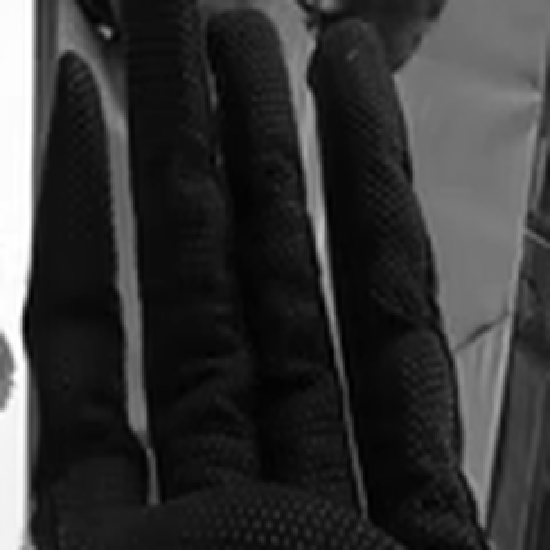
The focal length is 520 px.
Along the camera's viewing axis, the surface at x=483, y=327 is 150 centimeters out.
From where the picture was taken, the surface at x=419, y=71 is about 142 centimeters away.
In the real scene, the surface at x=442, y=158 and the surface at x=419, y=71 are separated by 16 centimeters, point to point.
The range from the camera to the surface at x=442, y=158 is 147 centimeters.
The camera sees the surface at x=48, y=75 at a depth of 45 centimeters.
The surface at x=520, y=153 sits 148 centimeters from the camera.
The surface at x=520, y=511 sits 254 centimeters from the camera.
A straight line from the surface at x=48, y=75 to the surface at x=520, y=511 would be 261 centimeters long.
